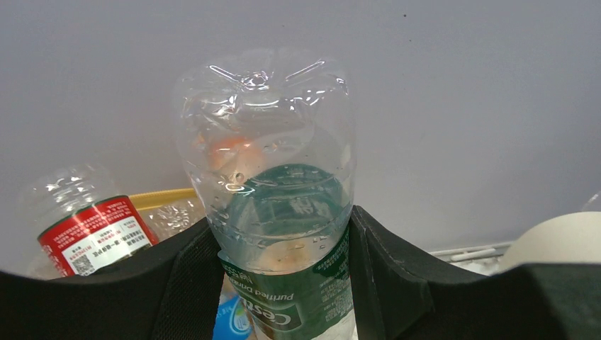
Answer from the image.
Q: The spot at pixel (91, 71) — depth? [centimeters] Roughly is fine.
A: It's about 32 cm away.
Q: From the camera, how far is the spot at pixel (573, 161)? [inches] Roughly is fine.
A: 24 in.
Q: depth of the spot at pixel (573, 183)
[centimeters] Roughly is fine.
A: It's about 65 cm away.
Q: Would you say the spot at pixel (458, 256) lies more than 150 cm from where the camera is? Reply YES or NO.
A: NO.
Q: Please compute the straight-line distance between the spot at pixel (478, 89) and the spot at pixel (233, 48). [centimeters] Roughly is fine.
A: Somewhere around 34 cm.
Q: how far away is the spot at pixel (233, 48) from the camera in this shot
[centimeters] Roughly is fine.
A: I'd estimate 33 cm.
